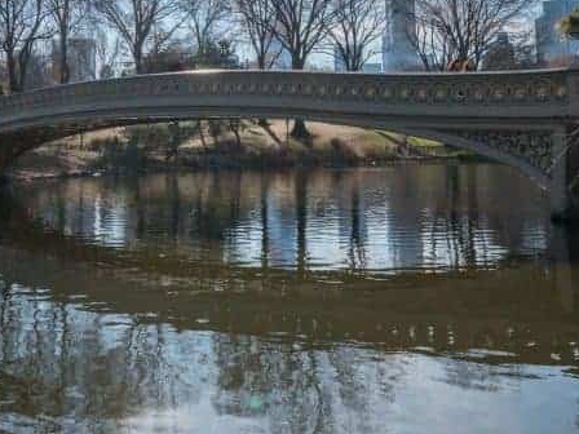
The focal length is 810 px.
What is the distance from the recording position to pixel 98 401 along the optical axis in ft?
16.2

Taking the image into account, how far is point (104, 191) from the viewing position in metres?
26.1

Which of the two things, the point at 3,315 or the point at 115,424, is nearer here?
the point at 115,424

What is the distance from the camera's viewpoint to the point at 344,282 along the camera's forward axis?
9517mm

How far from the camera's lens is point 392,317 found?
25.0 ft

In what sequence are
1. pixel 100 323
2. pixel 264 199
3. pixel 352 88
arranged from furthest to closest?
pixel 264 199
pixel 352 88
pixel 100 323

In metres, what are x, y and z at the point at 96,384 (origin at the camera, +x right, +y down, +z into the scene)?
(-1.27, 1.10, 5.29)

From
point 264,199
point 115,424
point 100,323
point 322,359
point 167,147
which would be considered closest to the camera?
point 115,424

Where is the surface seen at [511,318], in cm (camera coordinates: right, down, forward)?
(201, 92, 753)

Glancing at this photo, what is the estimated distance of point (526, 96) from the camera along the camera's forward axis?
13.3m

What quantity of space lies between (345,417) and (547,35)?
35.9m

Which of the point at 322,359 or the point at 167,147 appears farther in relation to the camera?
the point at 167,147

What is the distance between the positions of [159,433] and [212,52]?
143ft

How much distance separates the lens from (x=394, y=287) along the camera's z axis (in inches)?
358

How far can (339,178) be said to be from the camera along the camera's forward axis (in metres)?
31.5

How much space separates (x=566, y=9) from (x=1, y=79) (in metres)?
57.3

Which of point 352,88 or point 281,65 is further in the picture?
point 281,65

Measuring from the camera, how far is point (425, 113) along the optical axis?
1409 cm

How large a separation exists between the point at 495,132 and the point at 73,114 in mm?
11234

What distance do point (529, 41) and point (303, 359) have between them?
1564 inches

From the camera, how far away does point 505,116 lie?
1345cm

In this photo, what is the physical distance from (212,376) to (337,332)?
1707 millimetres

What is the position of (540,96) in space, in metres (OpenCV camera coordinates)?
(4.00, -1.93, 13.18)
